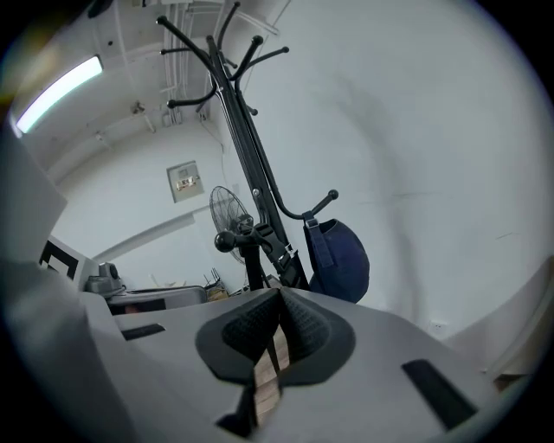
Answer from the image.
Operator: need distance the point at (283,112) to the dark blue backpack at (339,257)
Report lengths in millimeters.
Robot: 837 mm
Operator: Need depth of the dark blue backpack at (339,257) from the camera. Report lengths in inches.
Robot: 8.4 in
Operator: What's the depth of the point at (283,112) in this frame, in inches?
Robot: 25.3 in
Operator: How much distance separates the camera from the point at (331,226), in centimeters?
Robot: 25.5 cm
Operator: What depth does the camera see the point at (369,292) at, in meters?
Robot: 0.572 m
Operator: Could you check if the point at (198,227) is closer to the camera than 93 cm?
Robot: no
